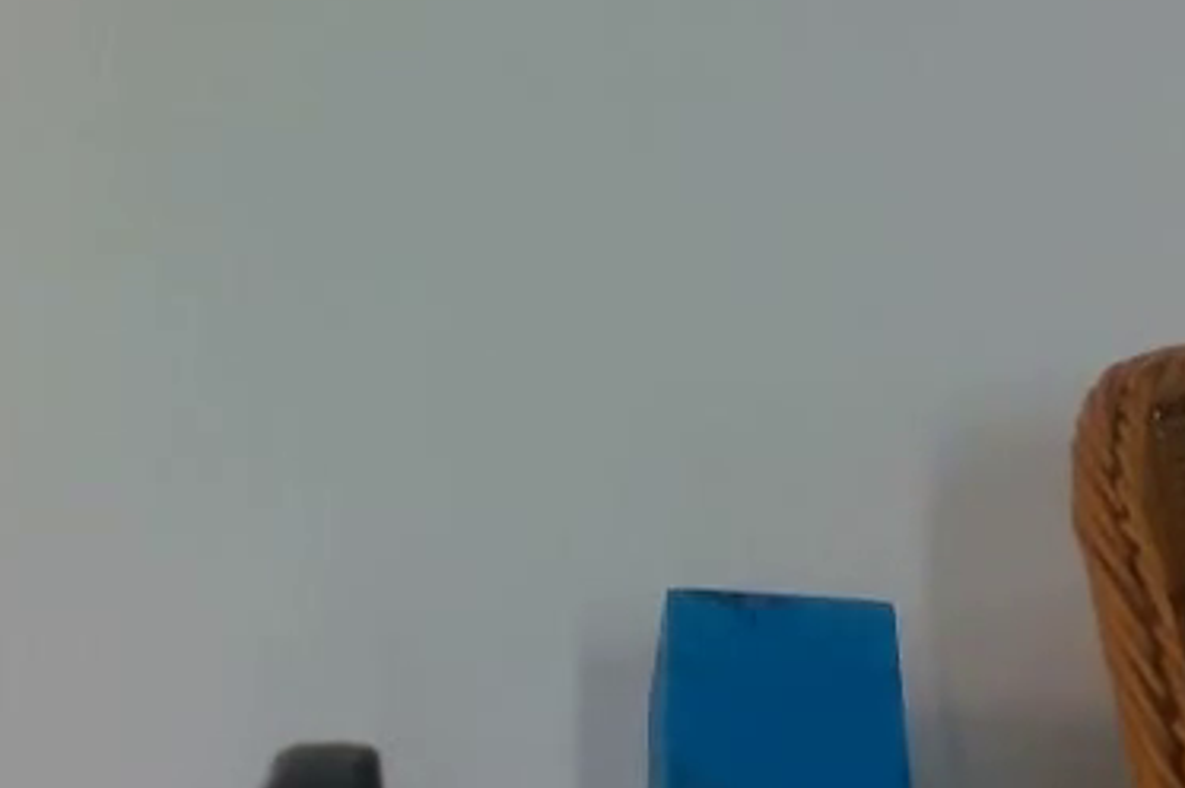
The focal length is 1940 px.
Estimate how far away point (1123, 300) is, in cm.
54.4
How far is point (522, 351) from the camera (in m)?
0.534
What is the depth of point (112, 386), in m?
0.528
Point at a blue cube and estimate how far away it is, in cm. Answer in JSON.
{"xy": [783, 780], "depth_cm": 39.7}
